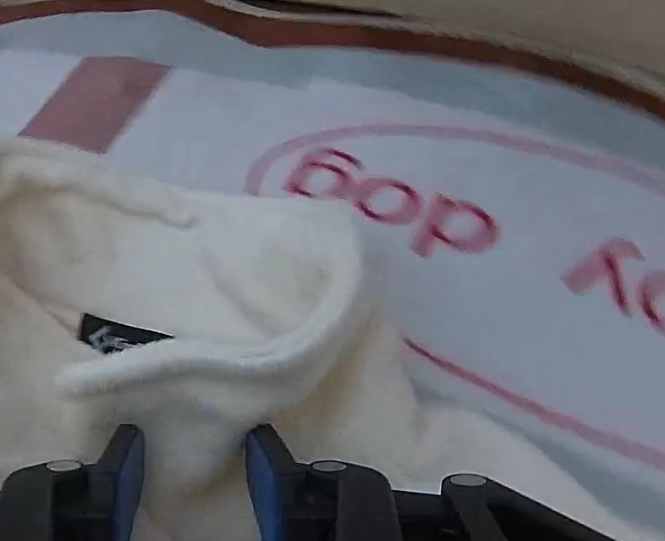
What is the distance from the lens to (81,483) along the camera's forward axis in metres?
0.086

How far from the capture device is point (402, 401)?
0.145 m

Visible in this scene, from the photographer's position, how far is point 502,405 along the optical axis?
0.533 feet

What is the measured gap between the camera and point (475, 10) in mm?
251

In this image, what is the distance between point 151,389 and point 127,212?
0.224ft

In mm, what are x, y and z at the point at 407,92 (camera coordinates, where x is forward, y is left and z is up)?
(227, -29, 65)

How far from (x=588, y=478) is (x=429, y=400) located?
4.9 cm

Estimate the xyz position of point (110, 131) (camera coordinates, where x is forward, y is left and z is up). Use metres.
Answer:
(0.248, 0.092, 0.059)

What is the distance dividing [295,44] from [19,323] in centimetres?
16.5

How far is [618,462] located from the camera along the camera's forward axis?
148mm

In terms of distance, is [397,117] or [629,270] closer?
[629,270]

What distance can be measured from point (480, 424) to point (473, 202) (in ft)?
0.245

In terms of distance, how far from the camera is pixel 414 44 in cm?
24.0

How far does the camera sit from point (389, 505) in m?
0.084

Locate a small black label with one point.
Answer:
[125,340]

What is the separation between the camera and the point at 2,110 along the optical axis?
0.279m

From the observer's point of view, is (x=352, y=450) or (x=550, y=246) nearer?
(x=352, y=450)

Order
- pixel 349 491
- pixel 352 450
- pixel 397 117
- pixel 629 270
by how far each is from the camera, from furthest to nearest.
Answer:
pixel 397 117 > pixel 629 270 > pixel 352 450 > pixel 349 491
